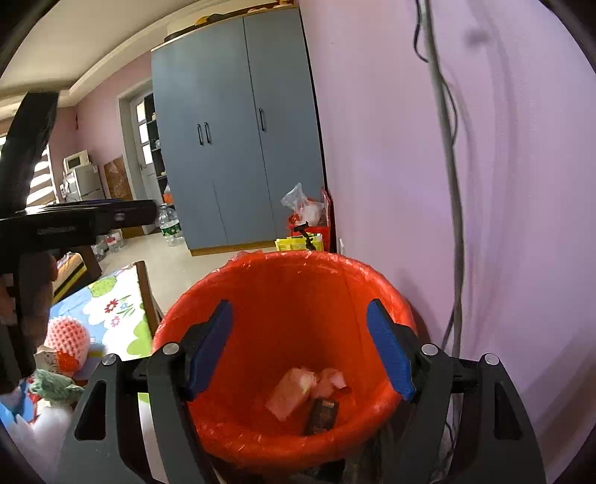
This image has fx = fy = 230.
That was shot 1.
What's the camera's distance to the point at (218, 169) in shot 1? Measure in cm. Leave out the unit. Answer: 152.6
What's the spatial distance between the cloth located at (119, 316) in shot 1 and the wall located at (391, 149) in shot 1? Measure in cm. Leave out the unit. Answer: 47.8
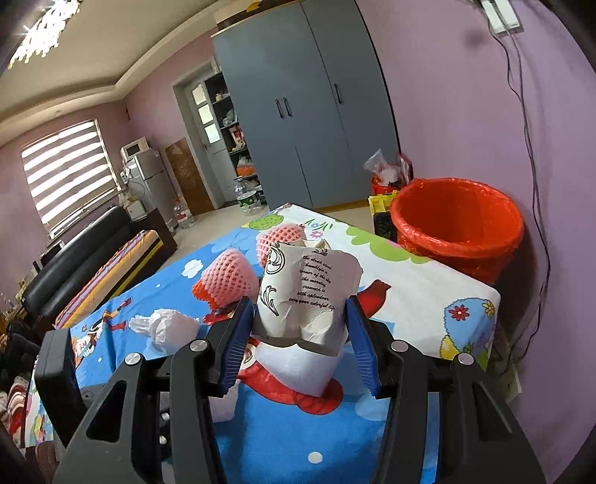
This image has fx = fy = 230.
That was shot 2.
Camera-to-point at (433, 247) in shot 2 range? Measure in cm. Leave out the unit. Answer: 28.4
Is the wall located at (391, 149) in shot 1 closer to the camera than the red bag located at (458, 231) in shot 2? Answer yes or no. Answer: yes
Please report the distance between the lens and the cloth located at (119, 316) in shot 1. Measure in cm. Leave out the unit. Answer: 27.9
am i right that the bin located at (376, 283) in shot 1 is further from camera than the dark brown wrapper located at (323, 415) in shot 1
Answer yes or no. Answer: no
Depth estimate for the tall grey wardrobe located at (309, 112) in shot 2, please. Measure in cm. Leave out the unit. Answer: 153.6
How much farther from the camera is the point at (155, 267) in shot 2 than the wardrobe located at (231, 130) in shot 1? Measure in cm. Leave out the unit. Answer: 60.5
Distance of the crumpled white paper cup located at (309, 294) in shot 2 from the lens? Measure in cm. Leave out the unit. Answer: 11.1
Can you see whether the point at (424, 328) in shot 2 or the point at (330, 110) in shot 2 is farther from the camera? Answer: point at (330, 110) in shot 2
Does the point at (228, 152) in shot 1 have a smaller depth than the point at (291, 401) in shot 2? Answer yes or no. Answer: no
